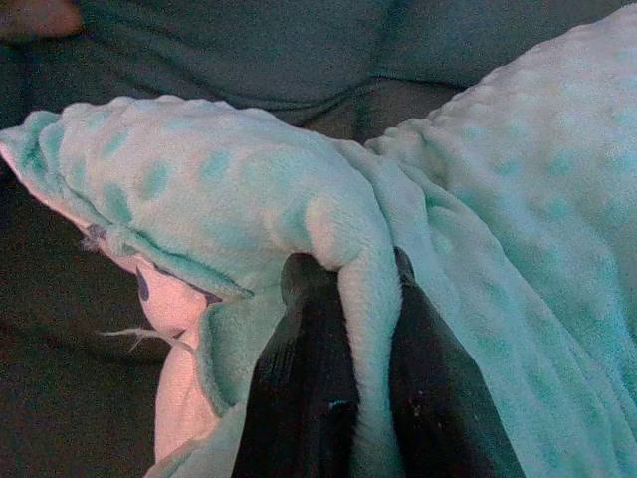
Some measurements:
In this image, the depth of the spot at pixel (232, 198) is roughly ninety-six millimetres.
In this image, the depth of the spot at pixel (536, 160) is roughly one hundred fifty-nine millimetres.
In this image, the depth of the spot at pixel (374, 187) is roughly one hundred twenty millimetres.
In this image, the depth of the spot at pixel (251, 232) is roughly ninety-nine millimetres.
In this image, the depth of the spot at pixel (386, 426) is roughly sixty-two millimetres.
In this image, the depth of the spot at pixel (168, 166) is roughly one hundred seven millimetres.
